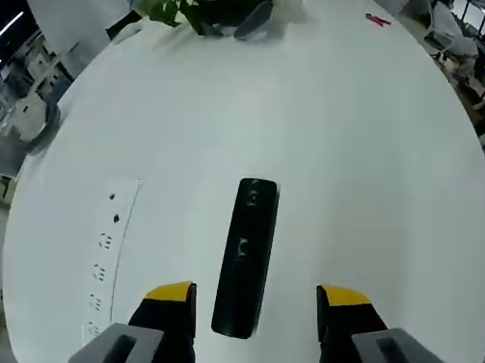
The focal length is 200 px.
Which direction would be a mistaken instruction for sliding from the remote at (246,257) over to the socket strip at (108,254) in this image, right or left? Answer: Right.
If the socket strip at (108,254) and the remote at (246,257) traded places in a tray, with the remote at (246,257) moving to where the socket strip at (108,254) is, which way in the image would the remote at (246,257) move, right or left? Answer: Left.
